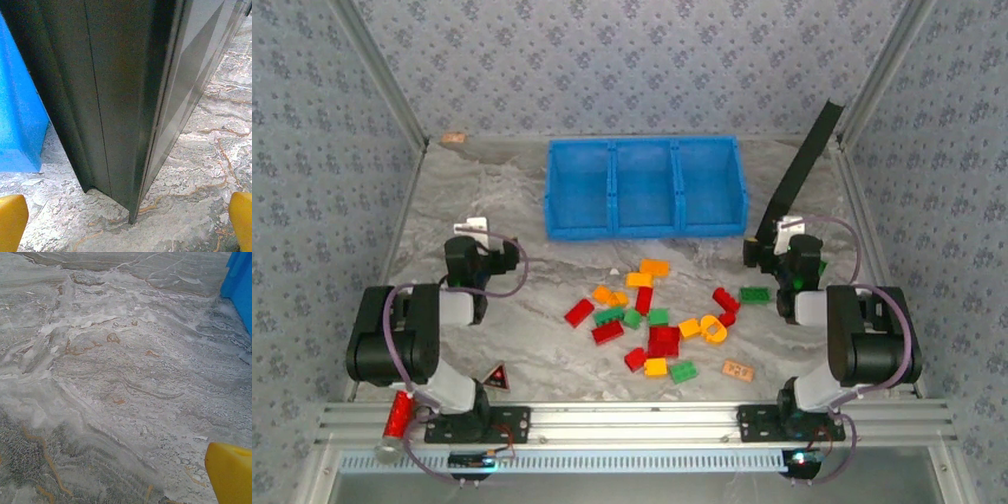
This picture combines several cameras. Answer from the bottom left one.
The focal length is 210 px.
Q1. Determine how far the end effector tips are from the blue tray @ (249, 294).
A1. Roughly 9in.

